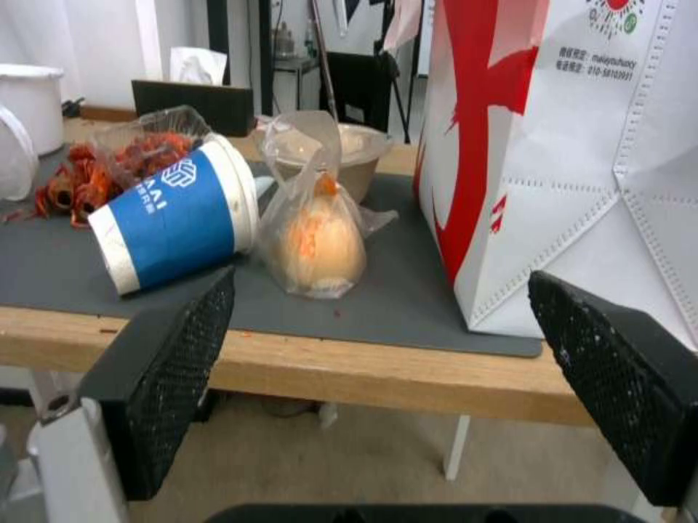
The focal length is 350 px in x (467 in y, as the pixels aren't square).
Estimate how far from the lens the lidded beige bowl located at (357, 160) is. Roughly is fine. It's roughly 410 millimeters from the lens.
Farther one, the blue-and-white paper cup located at (178, 215) or the point at (35, 86)? It's the point at (35, 86).
Could you figure out which of the point at (217, 493) and the takeout bag located at (567, 160) is farther away? the point at (217, 493)
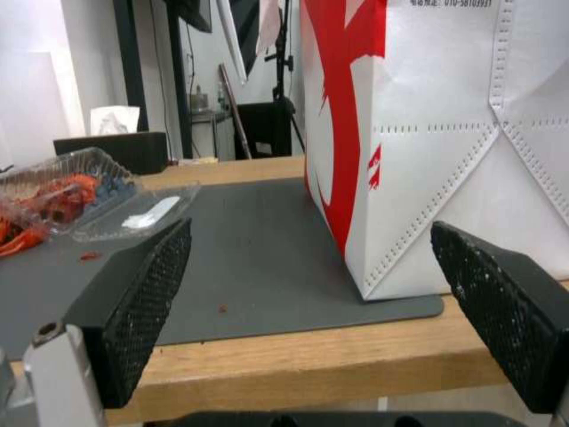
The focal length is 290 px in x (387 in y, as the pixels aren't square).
Estimate how far from the lens the point at (207, 31) is. Roughly is fine. It's roughly 1557 millimeters from the lens.
Farther one, the point at (264, 131) or the takeout bag located at (438, 119)? It's the point at (264, 131).
Could you figure out which of the point at (222, 384) and the point at (267, 315) is farther away? the point at (267, 315)
